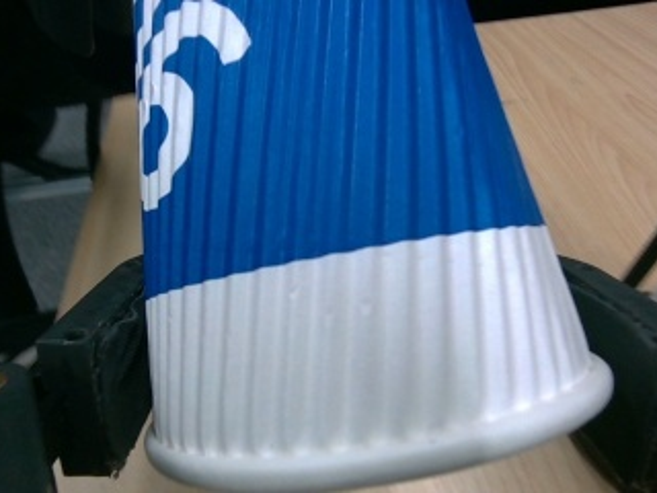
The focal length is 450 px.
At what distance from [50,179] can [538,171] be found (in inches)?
53.63

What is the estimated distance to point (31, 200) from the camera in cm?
120.8

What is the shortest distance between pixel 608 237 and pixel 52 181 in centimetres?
140.5

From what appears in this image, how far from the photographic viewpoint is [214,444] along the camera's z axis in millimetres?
56

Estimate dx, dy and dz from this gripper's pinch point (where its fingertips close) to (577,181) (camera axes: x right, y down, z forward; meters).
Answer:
(0.157, -0.048, 0.181)

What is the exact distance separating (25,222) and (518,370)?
1.37 metres

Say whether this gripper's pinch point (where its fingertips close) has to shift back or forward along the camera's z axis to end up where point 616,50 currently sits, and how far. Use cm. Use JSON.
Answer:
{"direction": "forward", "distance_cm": 30.5}

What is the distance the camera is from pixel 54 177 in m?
1.26

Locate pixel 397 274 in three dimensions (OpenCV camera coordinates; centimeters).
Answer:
(0.8, 0.3, 5.3)

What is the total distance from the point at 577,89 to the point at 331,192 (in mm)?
400

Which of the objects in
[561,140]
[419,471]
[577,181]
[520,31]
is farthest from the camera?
[520,31]

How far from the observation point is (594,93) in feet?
1.21

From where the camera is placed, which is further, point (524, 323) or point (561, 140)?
point (561, 140)

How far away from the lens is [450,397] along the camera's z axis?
52 mm

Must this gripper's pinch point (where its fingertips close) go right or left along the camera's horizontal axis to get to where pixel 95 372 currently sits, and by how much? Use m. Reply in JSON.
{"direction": "left", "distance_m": 0.038}

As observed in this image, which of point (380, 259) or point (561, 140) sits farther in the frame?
point (561, 140)

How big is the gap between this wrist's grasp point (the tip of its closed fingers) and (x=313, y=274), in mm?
59

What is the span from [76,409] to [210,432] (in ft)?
0.08

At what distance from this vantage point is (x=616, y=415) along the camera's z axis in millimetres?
70

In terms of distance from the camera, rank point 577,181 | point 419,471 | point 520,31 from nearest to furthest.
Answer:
point 419,471
point 577,181
point 520,31

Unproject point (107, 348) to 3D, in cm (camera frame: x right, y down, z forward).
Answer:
(-3.3, 1.5, 6.5)

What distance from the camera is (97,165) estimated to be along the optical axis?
323mm

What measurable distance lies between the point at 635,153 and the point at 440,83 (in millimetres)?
329

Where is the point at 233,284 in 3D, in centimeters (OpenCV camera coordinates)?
(-1.2, 0.5, 5.6)

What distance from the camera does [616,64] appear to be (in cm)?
40.0

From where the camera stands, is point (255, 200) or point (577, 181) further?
point (577, 181)

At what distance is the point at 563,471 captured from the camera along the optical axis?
177mm
